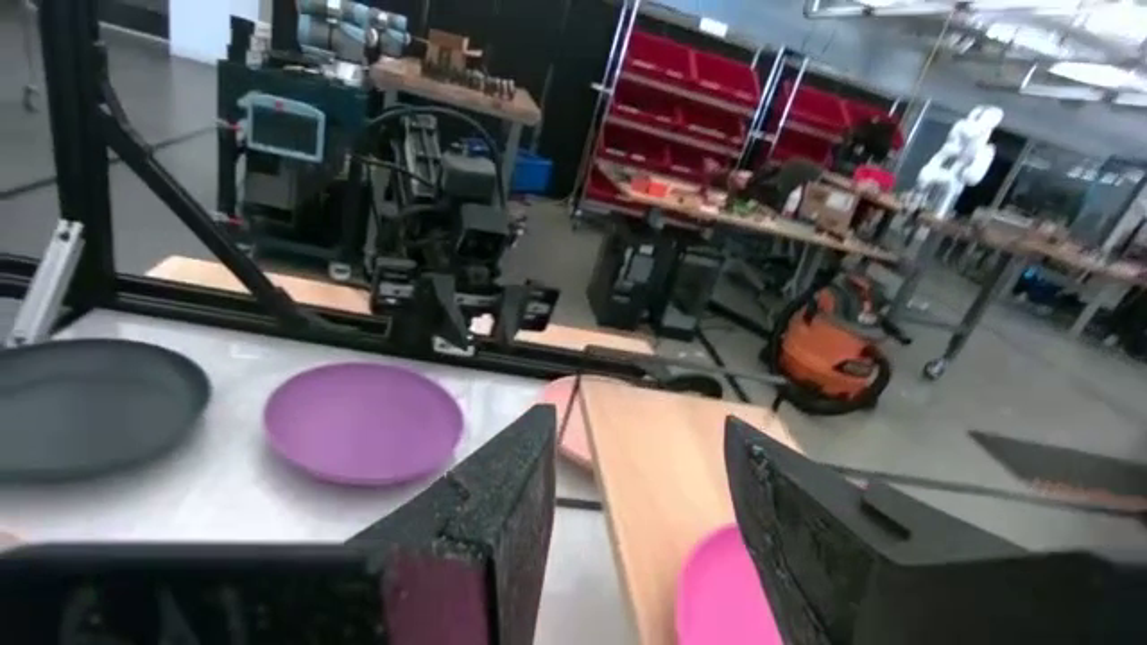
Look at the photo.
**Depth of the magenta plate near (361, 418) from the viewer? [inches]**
approximately 24.0 inches

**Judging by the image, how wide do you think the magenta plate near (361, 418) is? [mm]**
approximately 189 millimeters

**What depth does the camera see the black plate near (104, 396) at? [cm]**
approximately 53.4 centimeters

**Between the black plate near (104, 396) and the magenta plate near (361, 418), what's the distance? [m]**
approximately 0.227 meters

